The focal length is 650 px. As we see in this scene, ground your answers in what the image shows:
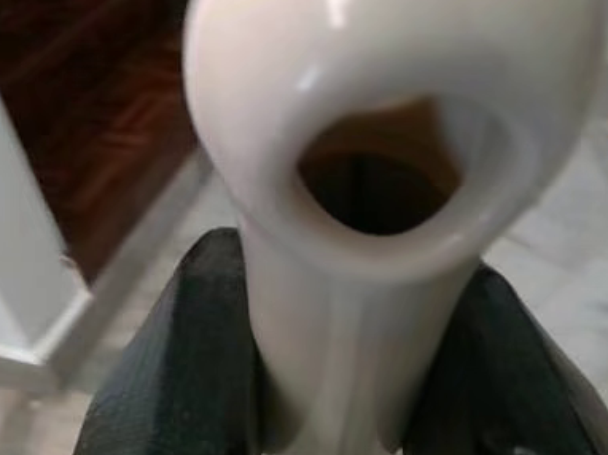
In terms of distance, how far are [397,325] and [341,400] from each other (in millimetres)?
13

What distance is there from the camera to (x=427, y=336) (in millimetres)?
64

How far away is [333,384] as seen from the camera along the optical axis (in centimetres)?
6.6

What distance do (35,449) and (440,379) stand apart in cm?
101.8

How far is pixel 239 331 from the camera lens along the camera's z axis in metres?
0.067

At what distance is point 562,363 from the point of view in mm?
68

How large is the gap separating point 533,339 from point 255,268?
0.032 m

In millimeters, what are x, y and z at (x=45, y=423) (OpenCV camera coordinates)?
(-396, 300, 979)

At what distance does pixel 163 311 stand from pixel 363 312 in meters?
0.026

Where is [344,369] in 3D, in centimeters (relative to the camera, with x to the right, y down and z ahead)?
(0.4, 1.4, 6.4)

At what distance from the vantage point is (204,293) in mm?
70

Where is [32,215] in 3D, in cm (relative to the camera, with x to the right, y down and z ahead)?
(-39.3, -1.7, 92.1)

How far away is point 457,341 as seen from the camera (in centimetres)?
7.0

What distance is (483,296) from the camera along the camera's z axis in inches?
2.92

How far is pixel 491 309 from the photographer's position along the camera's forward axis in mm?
72

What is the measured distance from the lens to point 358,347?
0.202 feet
